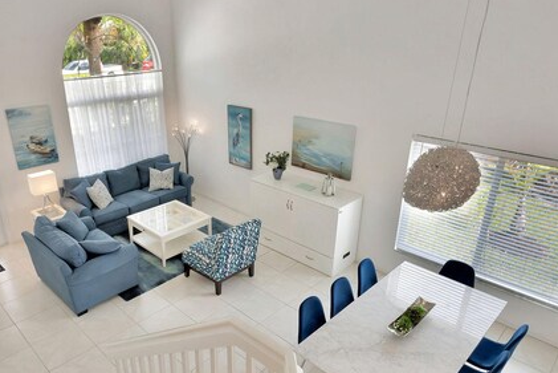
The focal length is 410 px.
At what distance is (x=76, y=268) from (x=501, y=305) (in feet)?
14.9

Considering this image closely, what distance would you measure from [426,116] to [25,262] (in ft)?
19.6

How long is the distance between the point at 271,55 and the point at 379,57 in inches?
69.9

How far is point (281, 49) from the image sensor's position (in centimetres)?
618

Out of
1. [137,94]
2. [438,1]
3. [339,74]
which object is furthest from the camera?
[137,94]

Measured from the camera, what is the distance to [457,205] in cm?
355

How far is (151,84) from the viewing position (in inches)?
302

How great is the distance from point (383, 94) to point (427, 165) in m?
2.04

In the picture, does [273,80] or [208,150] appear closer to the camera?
[273,80]

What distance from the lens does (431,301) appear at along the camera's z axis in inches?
163

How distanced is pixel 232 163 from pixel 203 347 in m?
5.74

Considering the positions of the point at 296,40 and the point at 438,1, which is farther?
the point at 296,40

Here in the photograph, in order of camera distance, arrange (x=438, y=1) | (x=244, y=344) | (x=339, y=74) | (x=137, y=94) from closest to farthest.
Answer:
1. (x=244, y=344)
2. (x=438, y=1)
3. (x=339, y=74)
4. (x=137, y=94)

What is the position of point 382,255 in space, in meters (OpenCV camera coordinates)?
(1.42, 0.97, 5.99)

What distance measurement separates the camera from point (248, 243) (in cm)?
554

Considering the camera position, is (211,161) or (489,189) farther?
(211,161)

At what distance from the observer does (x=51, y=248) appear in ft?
15.6

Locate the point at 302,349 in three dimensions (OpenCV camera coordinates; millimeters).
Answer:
(185, 1361, 3476)

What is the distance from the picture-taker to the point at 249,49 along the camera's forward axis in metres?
6.57

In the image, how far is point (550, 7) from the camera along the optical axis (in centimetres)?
409

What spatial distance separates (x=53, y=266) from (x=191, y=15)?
16.0 ft

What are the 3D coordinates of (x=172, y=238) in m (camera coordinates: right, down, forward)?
(-1.61, 0.78, 6.06)

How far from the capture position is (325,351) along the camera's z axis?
11.4ft
